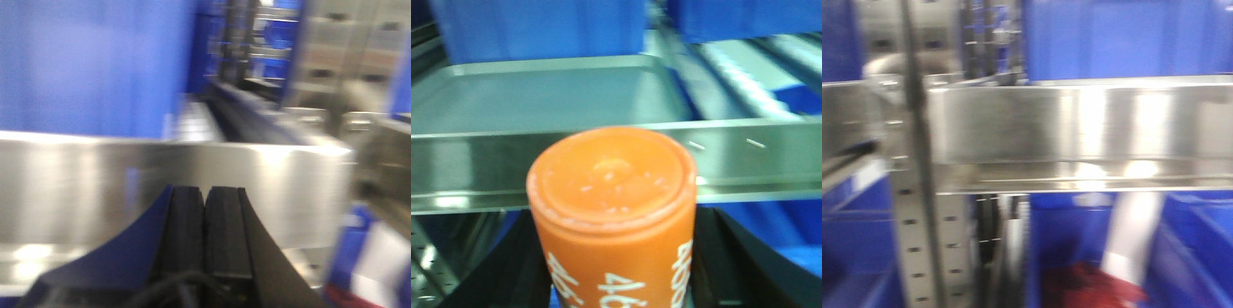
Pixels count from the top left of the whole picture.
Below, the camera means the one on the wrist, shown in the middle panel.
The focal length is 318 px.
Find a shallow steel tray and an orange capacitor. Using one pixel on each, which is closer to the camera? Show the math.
Shallow steel tray: pixel (553, 96), depth ≈ 43.6 cm
Orange capacitor: pixel (611, 212), depth ≈ 7.3 cm
Compare the depths: 7.3 < 43.6
Closer: orange capacitor
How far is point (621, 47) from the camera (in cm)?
50.2
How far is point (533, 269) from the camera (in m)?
0.082
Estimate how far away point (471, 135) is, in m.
0.283
